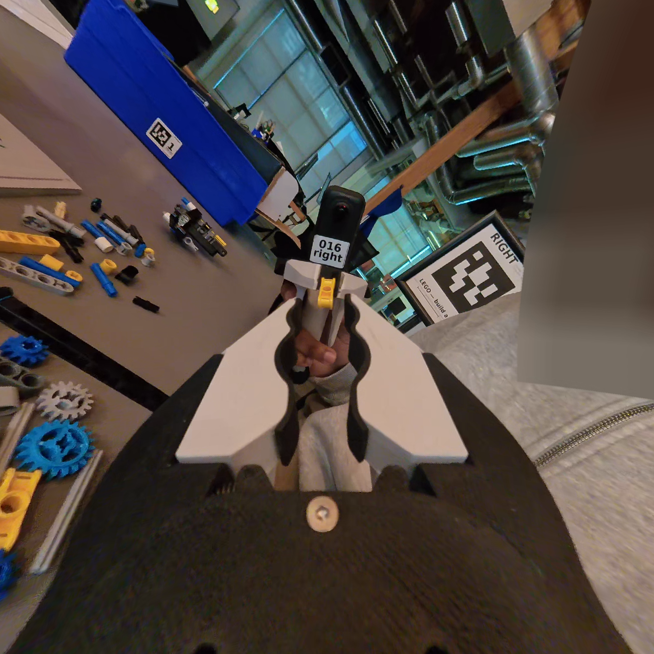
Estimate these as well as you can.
The estimated distance from the small black sub-assembly at (194, 228) to the small yellow lego connector at (326, 292) is 0.23 meters.
The vector from the blue bin at (159, 117) to the grey table at (212, 311) has a length of 0.32 meters.
Seen from the camera, of the spot at pixel (426, 97) and the small yellow lego connector at (326, 292) the further one is the spot at pixel (426, 97).
The spot at pixel (604, 517) and the spot at pixel (426, 97) are 4.66 meters apart.
